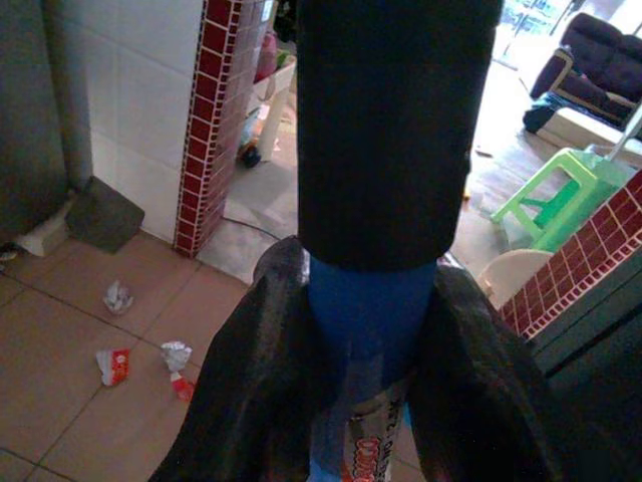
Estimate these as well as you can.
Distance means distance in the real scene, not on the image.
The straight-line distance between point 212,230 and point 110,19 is 21.6 inches.
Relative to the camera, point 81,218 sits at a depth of 39.6 inches.
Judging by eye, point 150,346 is 34.8 inches from the camera.
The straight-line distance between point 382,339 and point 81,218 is 44.3 inches.
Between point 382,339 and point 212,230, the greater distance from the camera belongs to point 212,230.
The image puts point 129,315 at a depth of 36.1 inches.
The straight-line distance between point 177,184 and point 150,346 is 14.9 inches.
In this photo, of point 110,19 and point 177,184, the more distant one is point 177,184.
